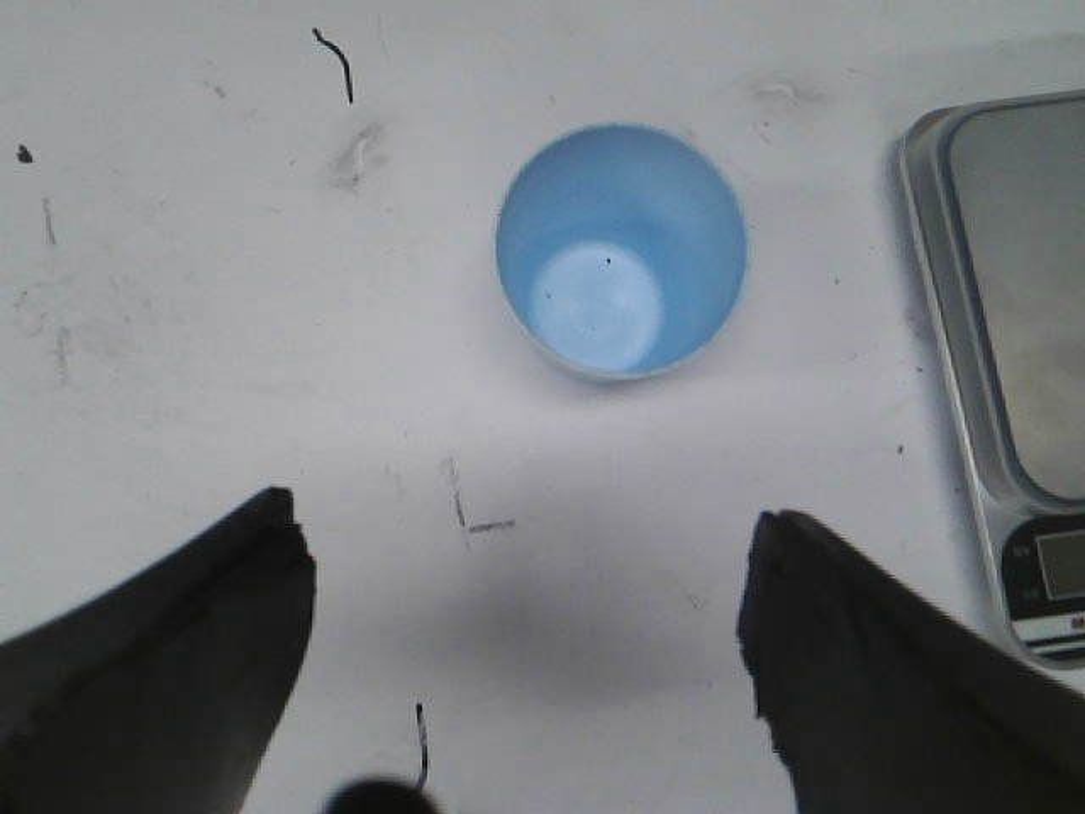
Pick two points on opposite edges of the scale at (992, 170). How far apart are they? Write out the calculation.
Actual span ≈ 17.4 cm
Opposite edges: (993, 102), (993, 592)
Span in pixels = 592 - 102 = 490 px
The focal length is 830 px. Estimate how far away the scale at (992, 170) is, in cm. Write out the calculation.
Depth = focal length × actual span / span in pixels = 830 × 17.4 / 490 = 29.5 cm
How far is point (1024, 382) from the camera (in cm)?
28.6
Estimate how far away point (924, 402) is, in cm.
32.1
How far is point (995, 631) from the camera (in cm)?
30.4
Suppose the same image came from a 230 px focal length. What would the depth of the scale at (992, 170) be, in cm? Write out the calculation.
Depth = focal length × actual span / span in pixels = 230 × 17.4 / 490 = 8.2 cm
